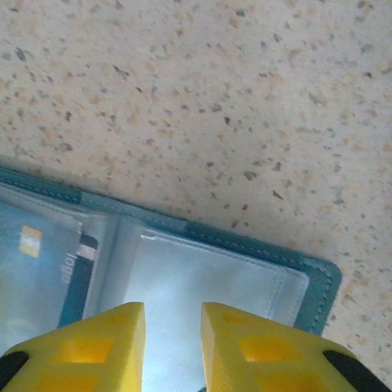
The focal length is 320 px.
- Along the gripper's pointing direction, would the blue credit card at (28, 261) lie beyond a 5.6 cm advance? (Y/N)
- N
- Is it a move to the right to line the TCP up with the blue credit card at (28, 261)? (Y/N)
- N
